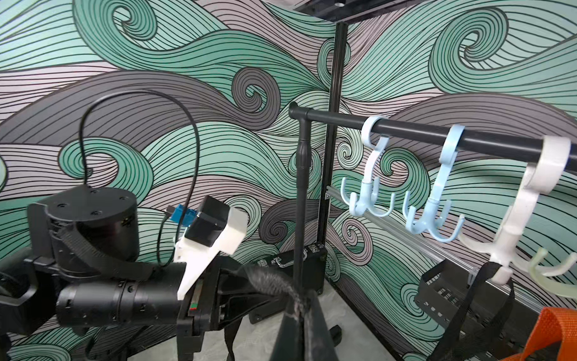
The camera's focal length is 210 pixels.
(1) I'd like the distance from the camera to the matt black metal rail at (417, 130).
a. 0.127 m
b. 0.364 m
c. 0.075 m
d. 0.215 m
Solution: d
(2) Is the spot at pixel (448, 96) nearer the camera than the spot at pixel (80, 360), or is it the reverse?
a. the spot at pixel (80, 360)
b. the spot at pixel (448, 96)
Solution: b
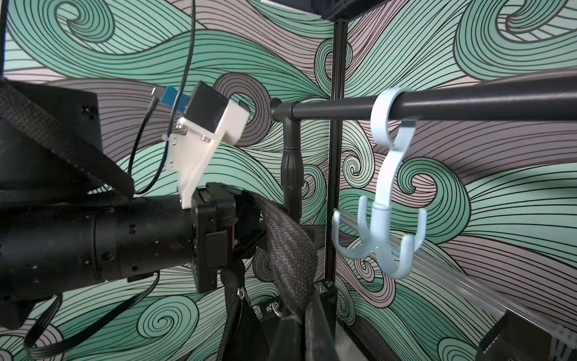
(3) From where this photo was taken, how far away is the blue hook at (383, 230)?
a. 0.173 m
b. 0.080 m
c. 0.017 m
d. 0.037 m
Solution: a
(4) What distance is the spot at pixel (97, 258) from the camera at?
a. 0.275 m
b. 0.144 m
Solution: b
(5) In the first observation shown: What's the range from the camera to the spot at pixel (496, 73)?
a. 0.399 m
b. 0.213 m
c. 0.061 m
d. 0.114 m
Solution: a
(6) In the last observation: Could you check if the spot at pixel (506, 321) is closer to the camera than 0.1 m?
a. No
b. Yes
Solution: a
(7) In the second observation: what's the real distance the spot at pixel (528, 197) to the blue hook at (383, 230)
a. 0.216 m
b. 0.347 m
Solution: b
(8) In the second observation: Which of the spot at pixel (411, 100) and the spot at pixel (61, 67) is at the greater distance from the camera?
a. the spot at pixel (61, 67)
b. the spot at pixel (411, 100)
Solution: a
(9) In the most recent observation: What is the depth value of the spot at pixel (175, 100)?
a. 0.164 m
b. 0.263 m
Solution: a
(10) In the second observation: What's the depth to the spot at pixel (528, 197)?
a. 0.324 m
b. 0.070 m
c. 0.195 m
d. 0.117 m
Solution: a
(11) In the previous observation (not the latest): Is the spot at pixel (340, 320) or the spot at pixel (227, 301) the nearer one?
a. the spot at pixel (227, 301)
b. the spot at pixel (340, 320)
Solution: a
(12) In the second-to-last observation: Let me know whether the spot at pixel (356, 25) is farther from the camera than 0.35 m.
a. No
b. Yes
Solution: b
